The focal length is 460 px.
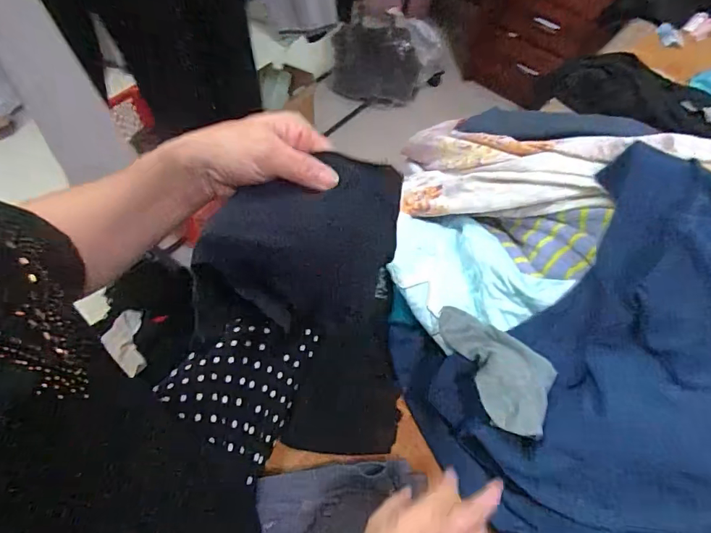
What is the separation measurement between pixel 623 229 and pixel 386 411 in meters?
0.378

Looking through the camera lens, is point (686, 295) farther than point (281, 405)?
No

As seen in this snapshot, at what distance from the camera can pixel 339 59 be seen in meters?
1.520

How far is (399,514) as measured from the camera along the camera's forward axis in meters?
0.423

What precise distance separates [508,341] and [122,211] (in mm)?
449

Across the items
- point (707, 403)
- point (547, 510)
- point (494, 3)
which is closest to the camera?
point (707, 403)

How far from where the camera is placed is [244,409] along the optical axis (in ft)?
1.875

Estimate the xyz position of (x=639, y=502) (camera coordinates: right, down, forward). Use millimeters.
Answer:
(305, 253, 496)

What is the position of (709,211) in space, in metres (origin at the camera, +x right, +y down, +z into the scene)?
(0.367, -0.057, 0.479)

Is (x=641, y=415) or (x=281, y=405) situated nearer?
(x=641, y=415)

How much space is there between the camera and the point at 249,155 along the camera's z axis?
345 mm

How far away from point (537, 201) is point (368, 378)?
333 millimetres

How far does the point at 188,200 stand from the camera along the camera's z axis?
376mm

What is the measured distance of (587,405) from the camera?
1.722ft

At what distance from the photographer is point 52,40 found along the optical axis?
65.2 cm

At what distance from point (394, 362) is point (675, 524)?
36.0cm

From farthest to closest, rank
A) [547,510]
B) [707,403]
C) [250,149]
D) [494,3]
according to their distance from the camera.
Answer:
[494,3]
[547,510]
[707,403]
[250,149]

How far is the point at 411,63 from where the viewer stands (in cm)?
148.4

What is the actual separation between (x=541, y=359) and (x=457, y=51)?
147.8 cm

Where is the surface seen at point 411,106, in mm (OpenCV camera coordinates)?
(193, -552, 1593)

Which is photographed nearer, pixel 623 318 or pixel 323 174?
pixel 323 174

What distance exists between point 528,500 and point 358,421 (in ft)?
0.750

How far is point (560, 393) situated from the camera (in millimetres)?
541
